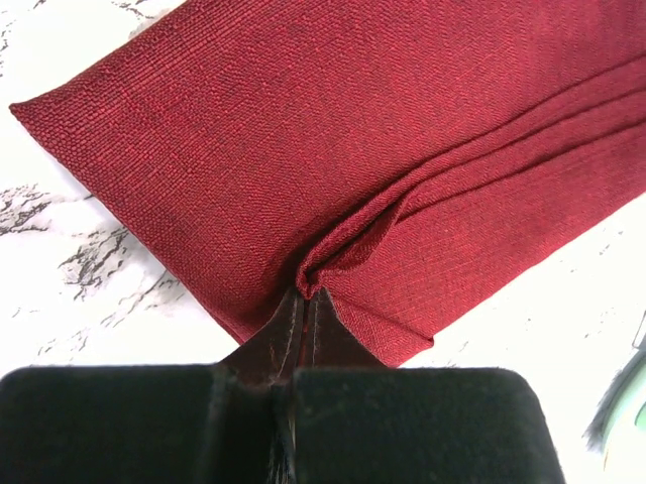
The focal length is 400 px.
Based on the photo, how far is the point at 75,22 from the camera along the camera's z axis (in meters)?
0.102

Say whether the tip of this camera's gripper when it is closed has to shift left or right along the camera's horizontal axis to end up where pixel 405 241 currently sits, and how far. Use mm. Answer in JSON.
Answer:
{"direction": "right", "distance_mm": 41}

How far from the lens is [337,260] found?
160 millimetres

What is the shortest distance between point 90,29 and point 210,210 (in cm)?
6.0

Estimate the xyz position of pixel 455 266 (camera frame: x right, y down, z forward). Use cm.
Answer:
(6.3, 1.1, 19.1)

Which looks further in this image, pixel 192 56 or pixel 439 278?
pixel 439 278

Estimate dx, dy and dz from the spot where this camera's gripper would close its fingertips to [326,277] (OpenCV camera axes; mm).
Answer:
(6, -6, 12)

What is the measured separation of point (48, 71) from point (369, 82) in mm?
99

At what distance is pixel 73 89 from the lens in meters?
0.105

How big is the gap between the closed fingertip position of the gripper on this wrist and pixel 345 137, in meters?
0.061

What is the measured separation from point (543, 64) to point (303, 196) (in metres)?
0.131

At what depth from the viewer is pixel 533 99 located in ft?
0.613

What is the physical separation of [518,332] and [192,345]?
21.1cm

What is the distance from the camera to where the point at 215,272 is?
144 mm

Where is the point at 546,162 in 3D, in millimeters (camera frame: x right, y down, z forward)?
(111, -41, 197)

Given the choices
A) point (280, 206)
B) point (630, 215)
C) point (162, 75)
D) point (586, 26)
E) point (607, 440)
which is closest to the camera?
point (162, 75)

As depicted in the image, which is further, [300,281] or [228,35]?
[300,281]

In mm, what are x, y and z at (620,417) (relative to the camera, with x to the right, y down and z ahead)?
(282, 167, 375)

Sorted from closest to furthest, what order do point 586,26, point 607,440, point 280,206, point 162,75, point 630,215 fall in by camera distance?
point 162,75
point 280,206
point 586,26
point 630,215
point 607,440

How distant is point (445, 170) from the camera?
0.173 m

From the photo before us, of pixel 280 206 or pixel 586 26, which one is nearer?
pixel 280 206

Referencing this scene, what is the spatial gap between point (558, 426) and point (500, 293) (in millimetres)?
212

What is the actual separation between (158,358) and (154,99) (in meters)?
0.093

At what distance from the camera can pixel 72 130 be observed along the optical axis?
10.8 cm

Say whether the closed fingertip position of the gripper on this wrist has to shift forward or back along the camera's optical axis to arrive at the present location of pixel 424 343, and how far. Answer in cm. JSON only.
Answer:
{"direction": "forward", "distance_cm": 4.6}

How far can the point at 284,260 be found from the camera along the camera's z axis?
0.511 ft

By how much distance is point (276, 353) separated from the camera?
0.282ft
